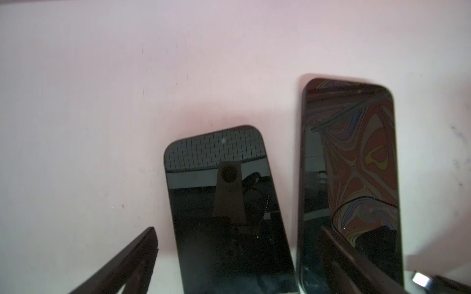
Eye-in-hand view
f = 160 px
Work out how much the end effector should move sideways and vertically to point at the phone at x=349, y=192. A rough figure will do.
Answer:
Right by 3 inches and up by 0 inches
how far till the fingertips are even with the phone at x=349, y=192
A rough figure will do.
Answer:
Approx. 1 inch
